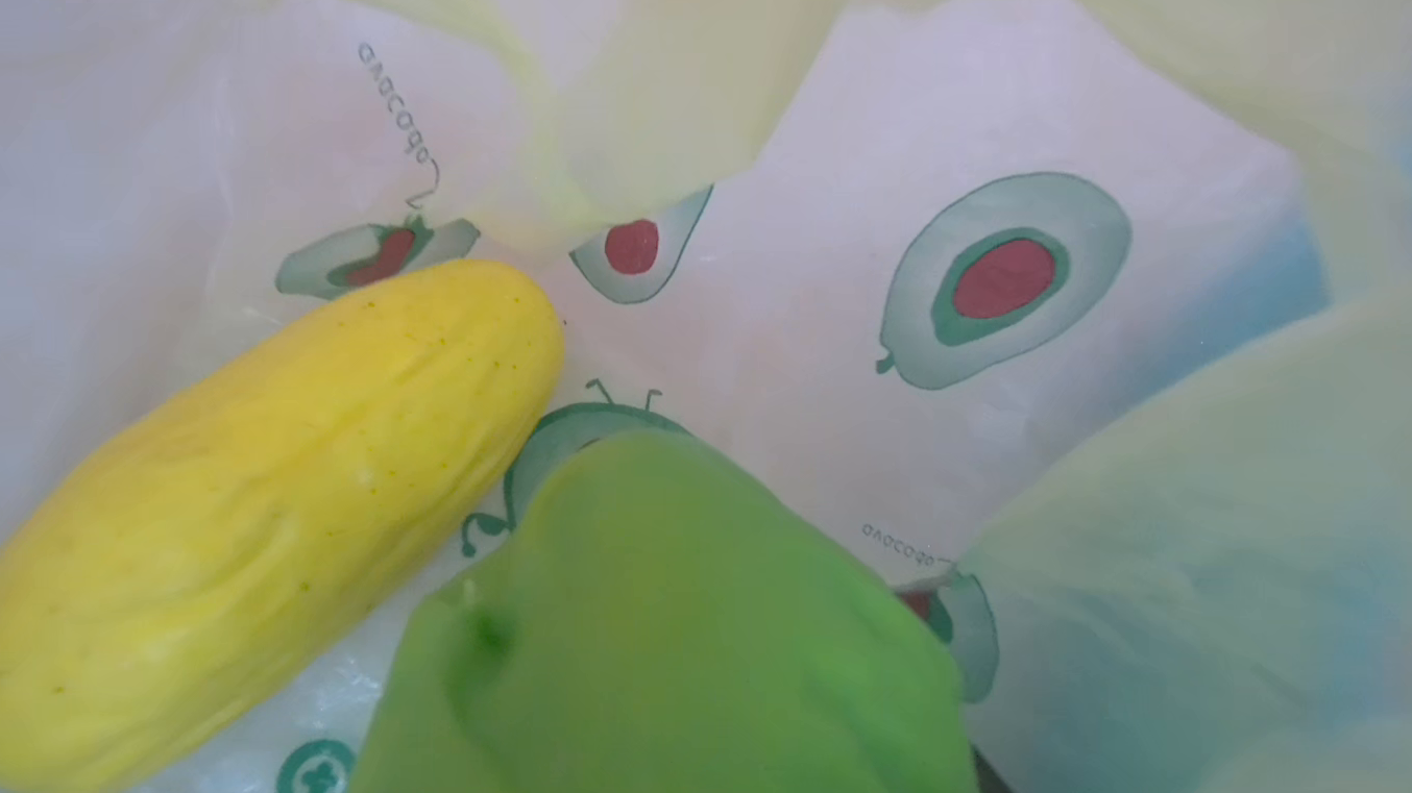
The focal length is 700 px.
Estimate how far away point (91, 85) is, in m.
0.18
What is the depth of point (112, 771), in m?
0.12
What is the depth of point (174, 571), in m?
0.12
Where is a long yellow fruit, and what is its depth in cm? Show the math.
Location: (251, 531)
Edge pixels: (153, 412), (339, 639)
Apparent size = sqrt((339 - 153)^2 + (639 - 412)^2) = 293 px
True size ≈ 5.4 cm
Distance = focal length * true size / apparent size = 700 * 5.4 / 293 = 12.9 cm
